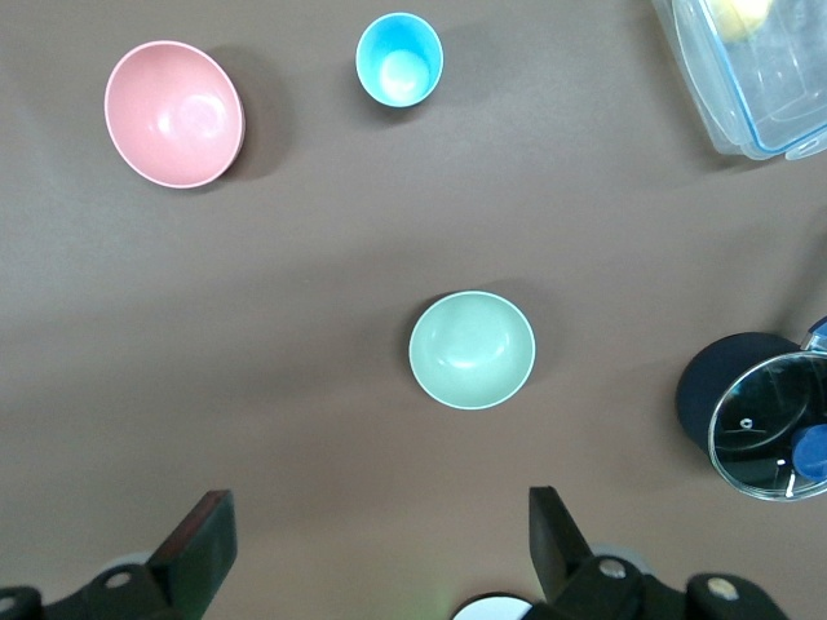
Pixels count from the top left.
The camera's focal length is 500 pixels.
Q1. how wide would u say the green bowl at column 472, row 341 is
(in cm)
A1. Best guess: 13.9cm.

